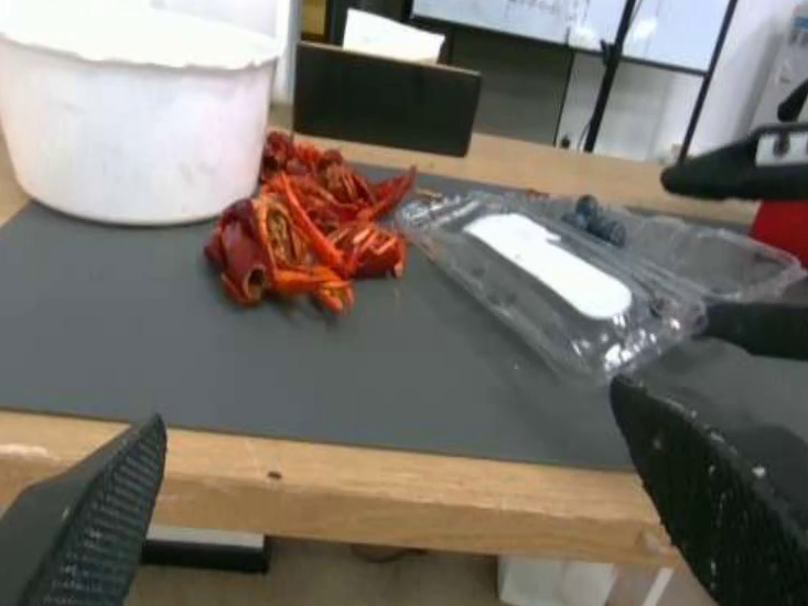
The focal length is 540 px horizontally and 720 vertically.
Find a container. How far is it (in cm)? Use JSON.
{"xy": [583, 283], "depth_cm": 32.3}
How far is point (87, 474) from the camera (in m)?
0.09
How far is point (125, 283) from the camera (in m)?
0.32
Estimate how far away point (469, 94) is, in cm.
65.5
